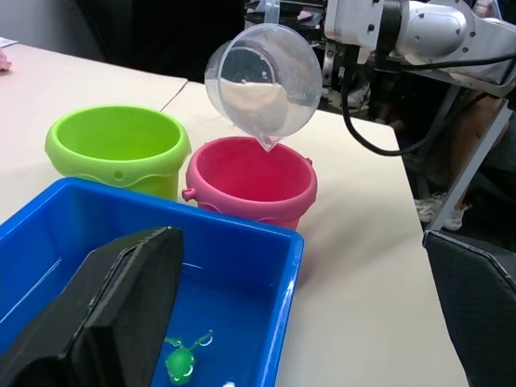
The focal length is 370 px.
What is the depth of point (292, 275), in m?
0.225
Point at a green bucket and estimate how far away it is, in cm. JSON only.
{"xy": [116, 146], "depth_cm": 34.2}
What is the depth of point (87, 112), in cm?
31.6
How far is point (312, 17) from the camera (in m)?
0.280
